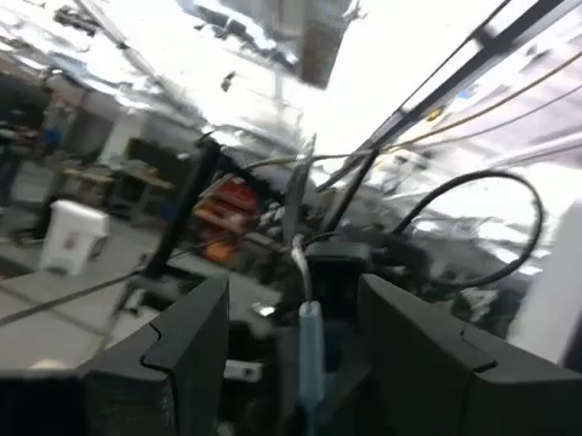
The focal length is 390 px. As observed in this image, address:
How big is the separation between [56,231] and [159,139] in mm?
2703

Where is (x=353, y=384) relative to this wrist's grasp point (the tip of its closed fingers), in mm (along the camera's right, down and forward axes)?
(28, 58, 76)

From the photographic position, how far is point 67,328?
2525 millimetres

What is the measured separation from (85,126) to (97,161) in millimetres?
505

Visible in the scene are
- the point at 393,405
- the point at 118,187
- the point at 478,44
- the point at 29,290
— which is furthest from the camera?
the point at 118,187

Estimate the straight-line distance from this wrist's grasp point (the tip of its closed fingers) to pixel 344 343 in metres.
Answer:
0.127

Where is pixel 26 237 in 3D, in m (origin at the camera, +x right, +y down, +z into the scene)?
(-2.728, 0.205, 3.801)

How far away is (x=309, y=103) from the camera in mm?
4809

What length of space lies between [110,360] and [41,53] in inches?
243.21

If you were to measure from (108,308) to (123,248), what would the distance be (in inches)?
81.43

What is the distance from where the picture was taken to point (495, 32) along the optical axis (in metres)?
1.954

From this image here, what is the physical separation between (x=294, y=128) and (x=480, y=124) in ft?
7.667

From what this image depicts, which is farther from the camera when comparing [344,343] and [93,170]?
[93,170]

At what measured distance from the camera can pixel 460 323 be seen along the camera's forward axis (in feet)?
0.255

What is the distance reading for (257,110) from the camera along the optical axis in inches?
214.05

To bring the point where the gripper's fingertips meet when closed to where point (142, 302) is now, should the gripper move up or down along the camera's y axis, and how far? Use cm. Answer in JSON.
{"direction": "down", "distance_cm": 19.4}

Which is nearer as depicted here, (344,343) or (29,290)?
(344,343)

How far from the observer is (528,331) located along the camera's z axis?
3635 mm

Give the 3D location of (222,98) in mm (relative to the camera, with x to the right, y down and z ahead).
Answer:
(-949, -1633, 5322)

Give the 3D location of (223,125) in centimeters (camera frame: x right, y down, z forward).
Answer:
(-97.4, -132.5, 556.4)

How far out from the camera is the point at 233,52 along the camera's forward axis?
430.5 centimetres

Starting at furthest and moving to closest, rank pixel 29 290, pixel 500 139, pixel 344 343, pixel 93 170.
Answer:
1. pixel 93 170
2. pixel 500 139
3. pixel 29 290
4. pixel 344 343

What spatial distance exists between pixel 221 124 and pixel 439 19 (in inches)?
133.57

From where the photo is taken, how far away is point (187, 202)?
0.989 meters

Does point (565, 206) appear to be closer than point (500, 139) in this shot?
Yes

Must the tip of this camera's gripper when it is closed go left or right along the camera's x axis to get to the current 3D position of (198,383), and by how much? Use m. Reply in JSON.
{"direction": "left", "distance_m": 0.018}

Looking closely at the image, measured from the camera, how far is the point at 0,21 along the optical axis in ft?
14.984
